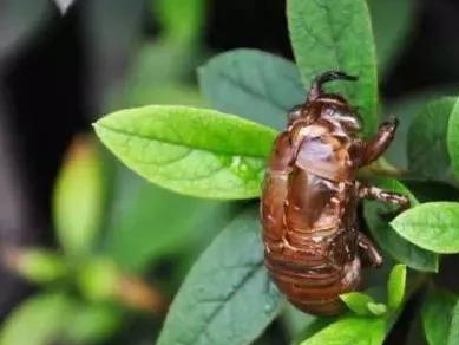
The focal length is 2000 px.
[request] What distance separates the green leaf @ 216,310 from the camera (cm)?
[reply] The depth is 27.4cm.
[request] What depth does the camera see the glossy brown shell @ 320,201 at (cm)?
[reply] 26.0cm or so.
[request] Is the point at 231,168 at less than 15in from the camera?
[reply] yes
